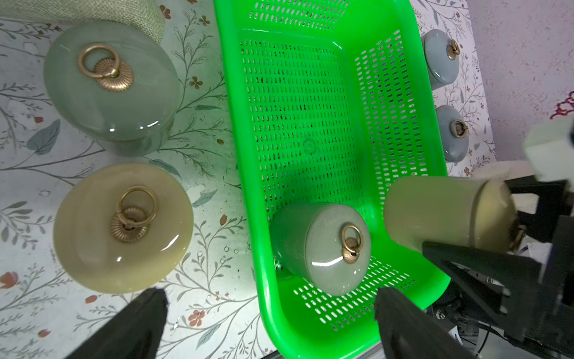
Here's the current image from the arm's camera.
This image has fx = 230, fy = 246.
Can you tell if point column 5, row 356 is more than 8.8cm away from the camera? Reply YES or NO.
YES

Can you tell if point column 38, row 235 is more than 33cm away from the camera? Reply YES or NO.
NO

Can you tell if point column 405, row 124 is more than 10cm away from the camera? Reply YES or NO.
YES

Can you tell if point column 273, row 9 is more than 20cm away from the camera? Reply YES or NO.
YES

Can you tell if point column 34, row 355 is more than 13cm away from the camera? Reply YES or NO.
YES

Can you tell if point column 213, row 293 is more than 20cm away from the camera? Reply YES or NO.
YES

